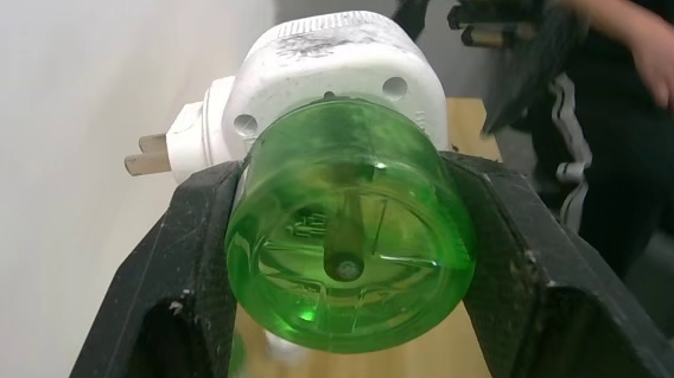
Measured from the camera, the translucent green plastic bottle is 0.077 m away.
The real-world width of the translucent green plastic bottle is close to 0.040 m.
